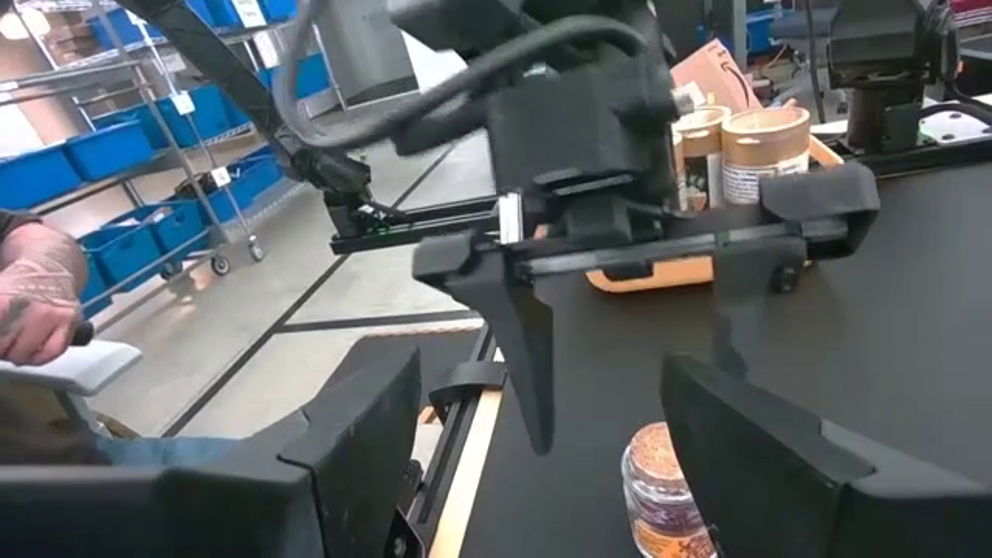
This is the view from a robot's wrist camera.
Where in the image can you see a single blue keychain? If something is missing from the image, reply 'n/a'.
n/a
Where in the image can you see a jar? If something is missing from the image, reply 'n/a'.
(667,481)
